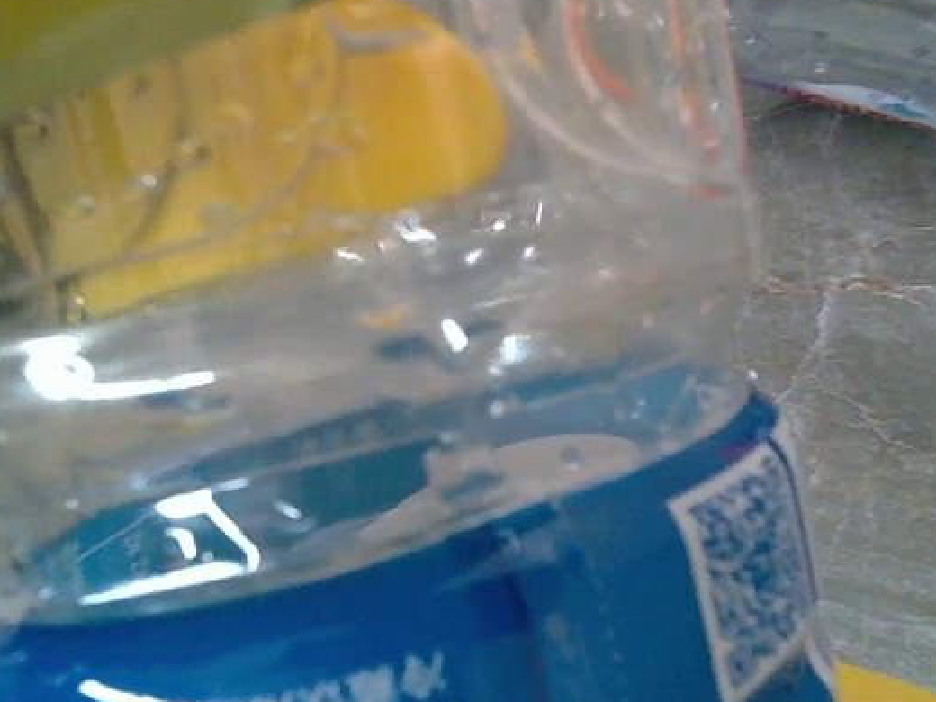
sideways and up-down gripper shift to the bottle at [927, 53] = 14.0 centimeters to the right, 7.4 centimeters up.
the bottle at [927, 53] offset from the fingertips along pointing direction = 17.4 centimeters.
